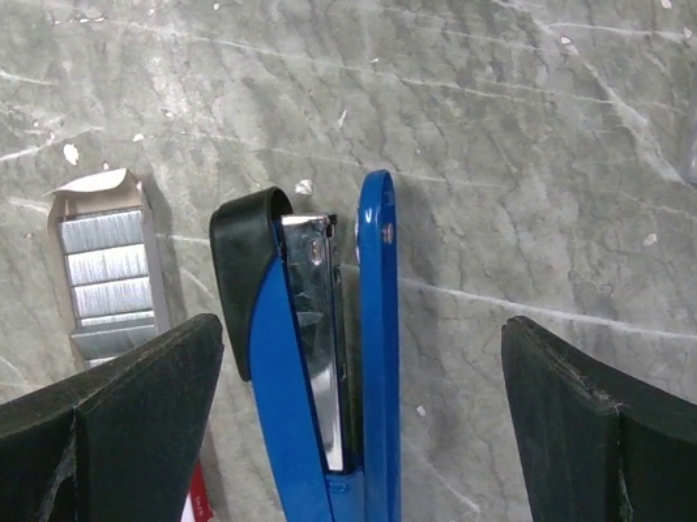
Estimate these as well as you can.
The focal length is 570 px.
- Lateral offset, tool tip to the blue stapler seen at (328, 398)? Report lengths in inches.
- 0.5 in left
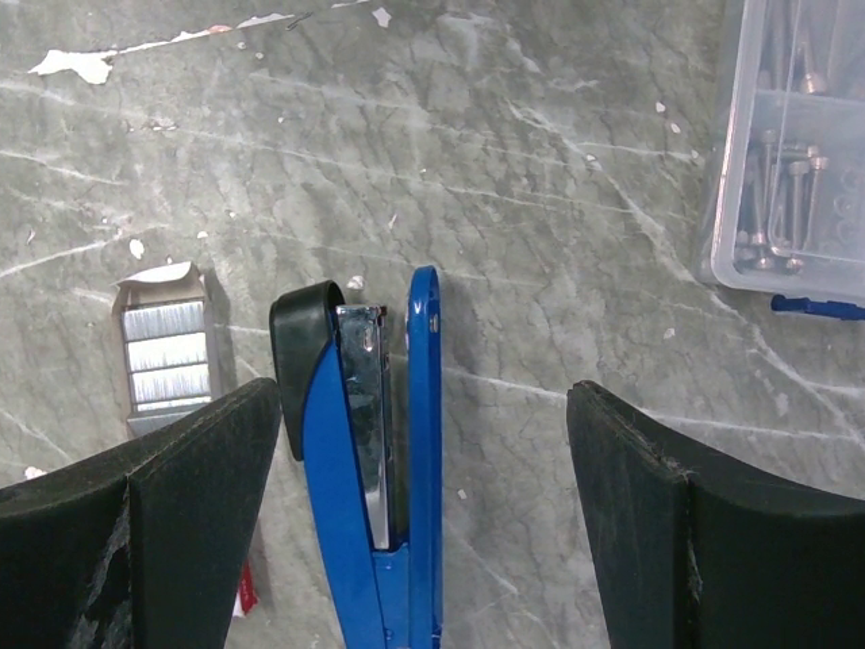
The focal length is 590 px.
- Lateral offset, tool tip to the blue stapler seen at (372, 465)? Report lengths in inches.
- 0.8 in left
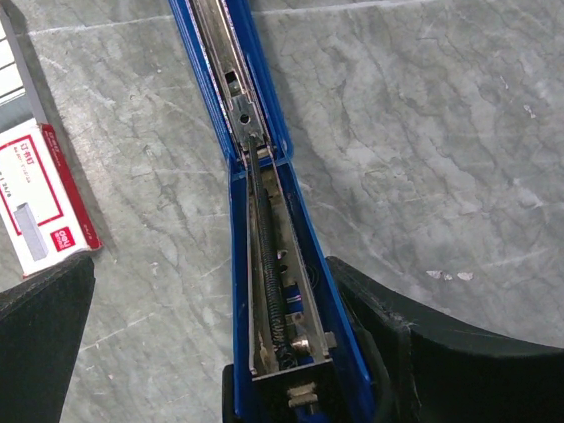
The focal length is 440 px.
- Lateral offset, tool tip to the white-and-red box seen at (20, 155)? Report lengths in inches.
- 3.6 in left
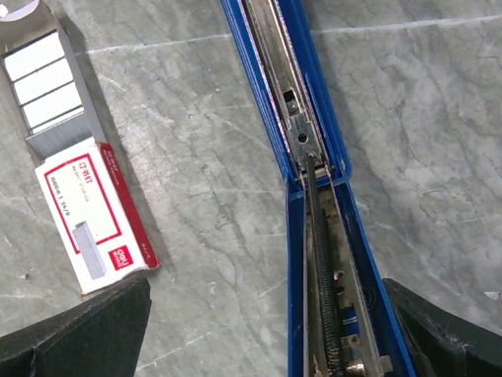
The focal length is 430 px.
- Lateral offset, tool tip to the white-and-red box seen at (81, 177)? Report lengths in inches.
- 3.5 in left
